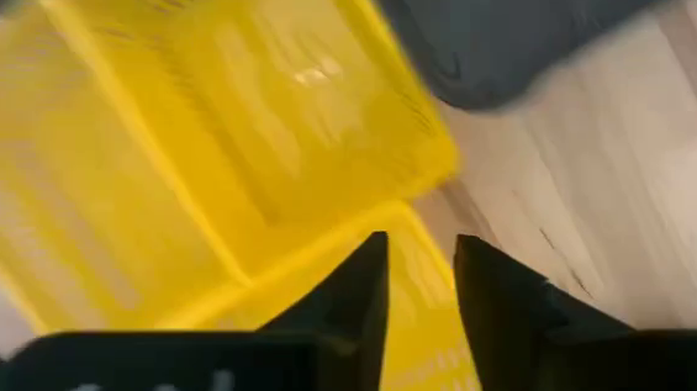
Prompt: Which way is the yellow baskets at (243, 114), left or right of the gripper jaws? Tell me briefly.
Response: Pretty sure it's left.

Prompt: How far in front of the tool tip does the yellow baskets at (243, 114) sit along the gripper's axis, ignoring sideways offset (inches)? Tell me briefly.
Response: 4.7 inches more.

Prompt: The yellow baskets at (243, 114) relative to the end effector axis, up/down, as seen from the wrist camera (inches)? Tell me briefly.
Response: Shift 0.5 inches up to line up.

